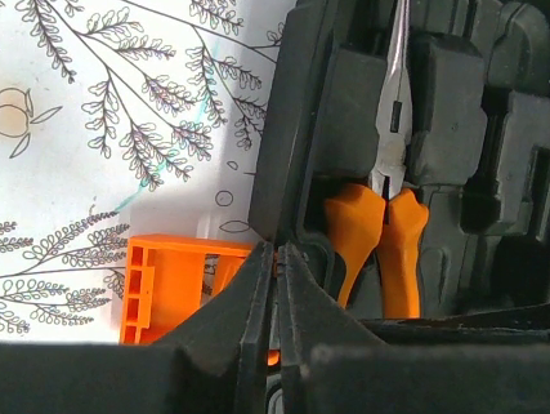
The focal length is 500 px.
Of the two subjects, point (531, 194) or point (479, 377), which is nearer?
point (479, 377)

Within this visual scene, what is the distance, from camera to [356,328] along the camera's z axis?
0.084m

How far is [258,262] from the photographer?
12.6 cm

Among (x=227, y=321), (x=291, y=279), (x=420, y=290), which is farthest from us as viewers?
(x=420, y=290)

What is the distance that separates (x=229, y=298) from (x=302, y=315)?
0.056 ft

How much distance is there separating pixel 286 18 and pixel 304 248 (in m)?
0.074

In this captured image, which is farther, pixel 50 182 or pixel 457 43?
pixel 457 43

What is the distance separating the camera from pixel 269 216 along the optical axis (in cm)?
15.3

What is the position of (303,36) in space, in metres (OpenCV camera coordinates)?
(0.008, -0.051, 0.148)

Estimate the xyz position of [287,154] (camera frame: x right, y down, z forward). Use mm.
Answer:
(4, -16, 148)

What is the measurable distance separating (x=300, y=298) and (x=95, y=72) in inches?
3.66

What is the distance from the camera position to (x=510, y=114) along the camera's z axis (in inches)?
7.60

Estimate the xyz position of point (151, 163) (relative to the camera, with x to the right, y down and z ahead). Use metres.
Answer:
(-0.039, -0.014, 0.159)

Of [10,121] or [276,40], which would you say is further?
[276,40]

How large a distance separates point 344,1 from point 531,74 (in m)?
0.097

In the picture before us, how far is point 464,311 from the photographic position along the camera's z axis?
22.7 centimetres

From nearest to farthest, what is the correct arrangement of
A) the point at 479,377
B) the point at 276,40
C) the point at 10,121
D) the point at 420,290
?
the point at 479,377, the point at 10,121, the point at 276,40, the point at 420,290

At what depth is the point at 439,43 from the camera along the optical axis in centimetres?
17.0

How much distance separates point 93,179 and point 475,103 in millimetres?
136

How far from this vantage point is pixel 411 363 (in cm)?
3.4

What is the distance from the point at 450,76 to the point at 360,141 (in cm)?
4.4

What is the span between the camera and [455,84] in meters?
0.175

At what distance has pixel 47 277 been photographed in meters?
0.152
